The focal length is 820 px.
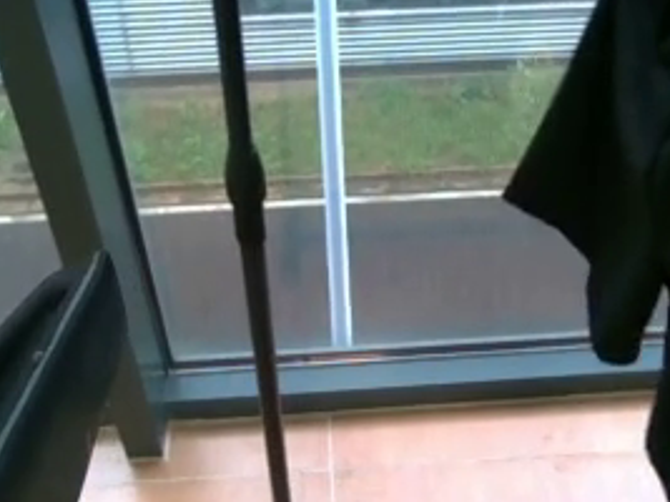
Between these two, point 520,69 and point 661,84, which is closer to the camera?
point 661,84

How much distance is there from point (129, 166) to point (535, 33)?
0.673 m

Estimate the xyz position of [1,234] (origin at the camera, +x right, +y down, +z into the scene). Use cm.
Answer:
(-53.7, -2.5, 135.3)

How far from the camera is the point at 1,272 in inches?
55.18

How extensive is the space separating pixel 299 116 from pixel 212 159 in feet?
0.537

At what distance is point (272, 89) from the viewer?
1.257 m

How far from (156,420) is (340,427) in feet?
1.092

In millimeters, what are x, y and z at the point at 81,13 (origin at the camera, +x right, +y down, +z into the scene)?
(-361, -339, 1219)

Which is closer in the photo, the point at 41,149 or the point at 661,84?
the point at 661,84

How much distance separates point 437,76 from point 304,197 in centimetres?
29.9

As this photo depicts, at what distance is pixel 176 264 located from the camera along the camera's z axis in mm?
1468

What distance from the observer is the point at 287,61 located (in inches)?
48.61

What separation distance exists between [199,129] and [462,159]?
1.379ft

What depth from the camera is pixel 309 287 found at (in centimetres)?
149.6

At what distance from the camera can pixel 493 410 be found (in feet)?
5.044

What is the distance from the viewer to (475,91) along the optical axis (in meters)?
1.254

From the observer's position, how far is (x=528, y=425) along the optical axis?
150.9cm

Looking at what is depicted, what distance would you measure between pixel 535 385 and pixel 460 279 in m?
0.256

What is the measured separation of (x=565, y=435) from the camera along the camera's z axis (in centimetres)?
149.3

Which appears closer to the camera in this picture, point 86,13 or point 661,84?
point 661,84

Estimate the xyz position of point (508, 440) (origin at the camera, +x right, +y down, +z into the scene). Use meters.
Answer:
(0.325, 0.352, 1.483)
